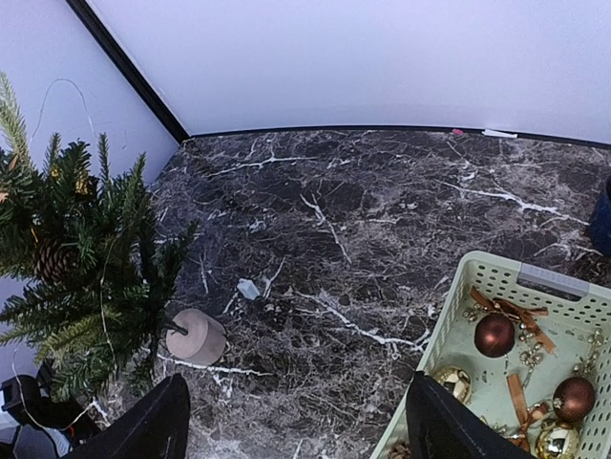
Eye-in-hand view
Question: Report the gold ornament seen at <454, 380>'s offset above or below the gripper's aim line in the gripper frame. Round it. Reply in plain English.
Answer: For the arm to point straight at the gold ornament seen at <454, 380>, its up/down shift in the end effector's frame is 17 cm down.

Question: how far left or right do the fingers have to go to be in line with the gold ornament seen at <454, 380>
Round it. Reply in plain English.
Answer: 16 cm right, approximately.

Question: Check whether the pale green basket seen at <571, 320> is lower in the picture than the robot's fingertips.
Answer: No.

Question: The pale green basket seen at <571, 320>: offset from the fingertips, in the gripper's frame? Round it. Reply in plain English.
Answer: It's 31 cm right, 12 cm down and 14 cm forward in the gripper's frame.

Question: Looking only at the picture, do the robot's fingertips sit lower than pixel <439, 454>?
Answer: No.

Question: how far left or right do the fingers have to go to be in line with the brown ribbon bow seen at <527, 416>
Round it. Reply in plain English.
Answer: 25 cm right, approximately.

